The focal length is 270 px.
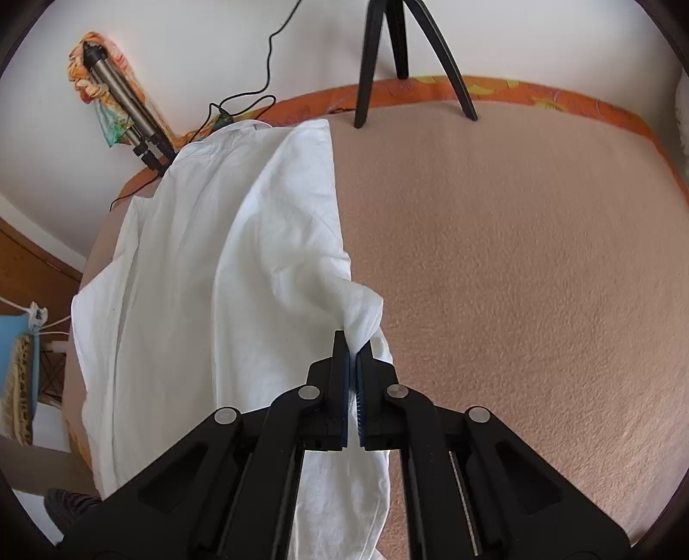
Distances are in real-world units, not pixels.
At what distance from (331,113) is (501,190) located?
22.1 cm

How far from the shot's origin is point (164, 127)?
1.096 feet

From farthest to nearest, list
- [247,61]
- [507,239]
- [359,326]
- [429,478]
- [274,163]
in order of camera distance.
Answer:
[247,61], [274,163], [507,239], [359,326], [429,478]

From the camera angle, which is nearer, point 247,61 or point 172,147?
point 247,61

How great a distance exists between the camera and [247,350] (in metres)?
0.146

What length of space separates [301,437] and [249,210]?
0.166m

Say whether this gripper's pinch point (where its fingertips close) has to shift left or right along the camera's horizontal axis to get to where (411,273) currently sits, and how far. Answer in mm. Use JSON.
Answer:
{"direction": "right", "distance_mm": 43}

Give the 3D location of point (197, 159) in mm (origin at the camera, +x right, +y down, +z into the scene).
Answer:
(-207, -157, 303)

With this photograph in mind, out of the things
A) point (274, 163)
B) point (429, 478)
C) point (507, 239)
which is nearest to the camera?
point (429, 478)

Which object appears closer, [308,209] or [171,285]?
[308,209]

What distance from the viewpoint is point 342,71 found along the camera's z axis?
0.296m

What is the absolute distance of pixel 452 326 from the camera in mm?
155

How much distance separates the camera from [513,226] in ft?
0.558

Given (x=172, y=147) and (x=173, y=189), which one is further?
(x=172, y=147)

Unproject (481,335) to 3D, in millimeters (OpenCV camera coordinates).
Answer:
(85, 39, 148)

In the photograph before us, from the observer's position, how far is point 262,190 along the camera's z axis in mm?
193

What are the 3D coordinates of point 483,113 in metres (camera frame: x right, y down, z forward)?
(0.152, -0.176, 0.227)

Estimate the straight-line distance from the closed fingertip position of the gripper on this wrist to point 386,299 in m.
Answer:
0.055

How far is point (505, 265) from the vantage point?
0.161 metres

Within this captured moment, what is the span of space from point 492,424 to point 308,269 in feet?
0.387

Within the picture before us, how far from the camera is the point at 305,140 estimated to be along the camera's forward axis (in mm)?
220

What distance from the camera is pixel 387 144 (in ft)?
0.772

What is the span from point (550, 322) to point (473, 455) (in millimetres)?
132

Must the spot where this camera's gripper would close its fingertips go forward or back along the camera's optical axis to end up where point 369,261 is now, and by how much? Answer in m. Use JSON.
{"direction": "forward", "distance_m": 0.060}

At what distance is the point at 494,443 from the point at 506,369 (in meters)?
0.102

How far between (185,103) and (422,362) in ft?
1.645

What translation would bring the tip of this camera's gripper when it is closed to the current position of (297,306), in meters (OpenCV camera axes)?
(-0.027, -0.018, 0.013)
